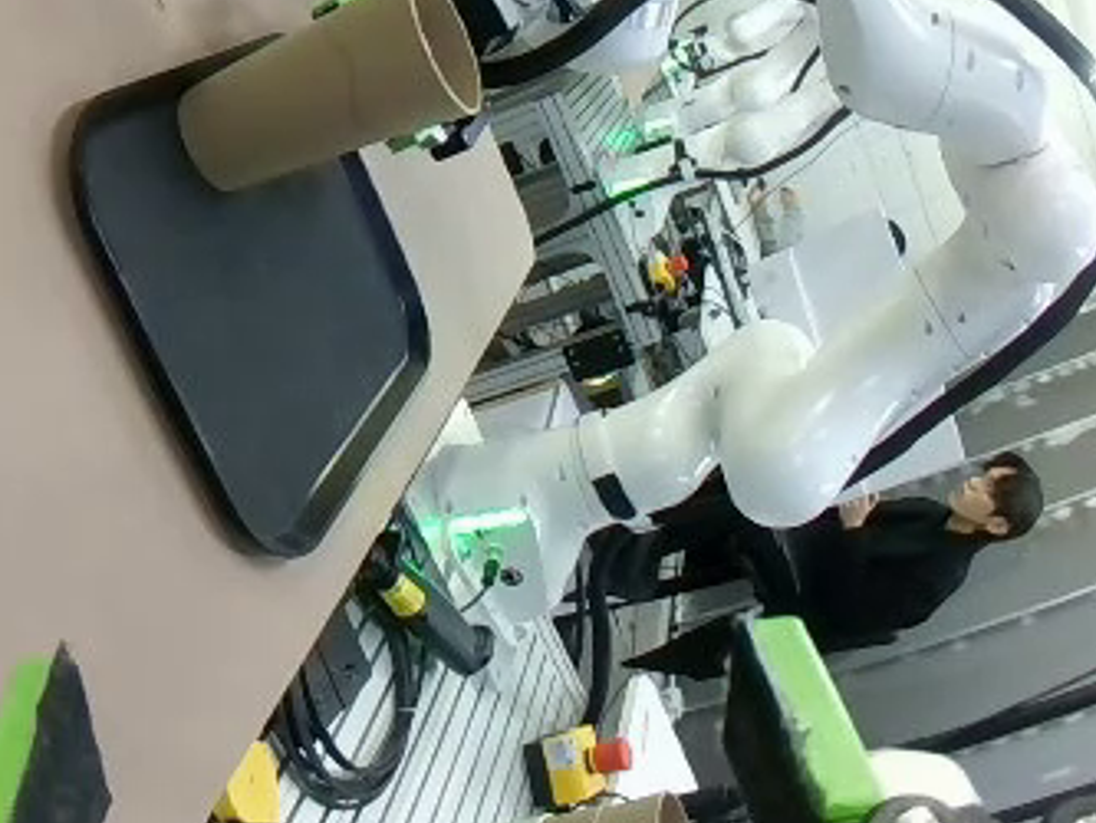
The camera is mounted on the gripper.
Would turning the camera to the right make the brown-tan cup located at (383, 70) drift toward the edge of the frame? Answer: Yes.
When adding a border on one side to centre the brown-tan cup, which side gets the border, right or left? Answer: Left.
